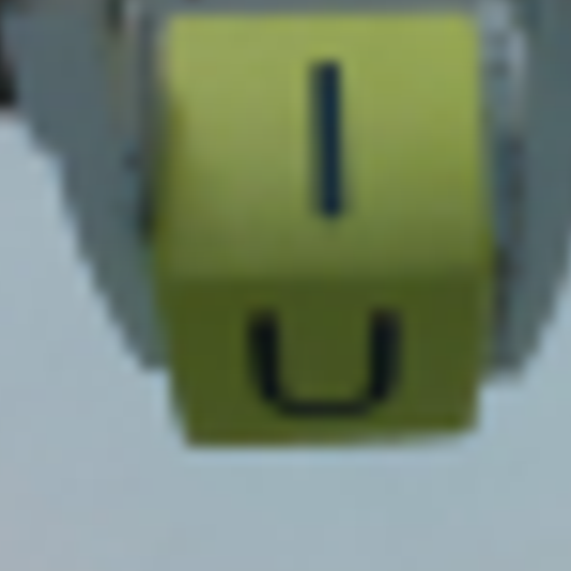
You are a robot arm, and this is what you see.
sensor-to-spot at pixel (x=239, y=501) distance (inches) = 11
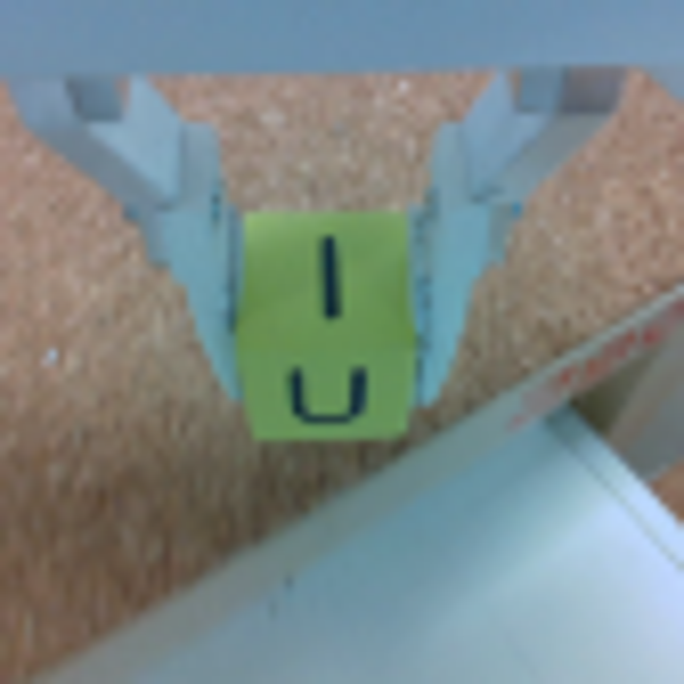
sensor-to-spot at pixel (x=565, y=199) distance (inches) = 11
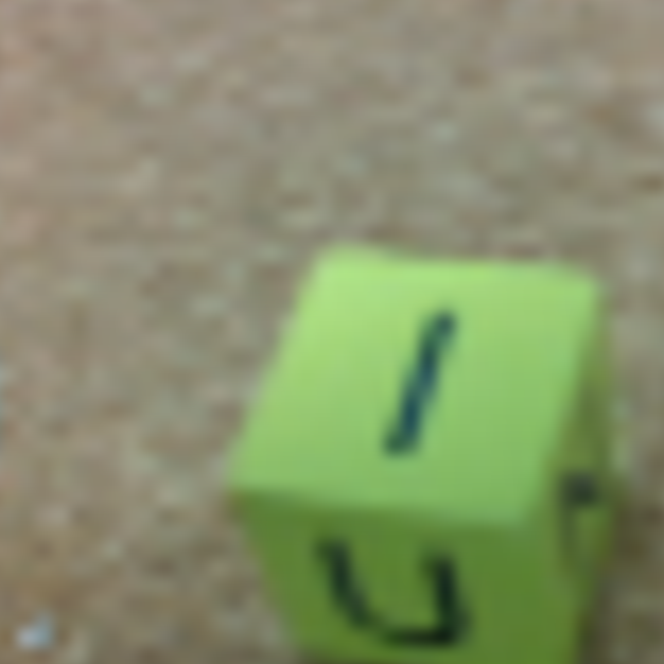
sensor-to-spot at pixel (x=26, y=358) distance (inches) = 11
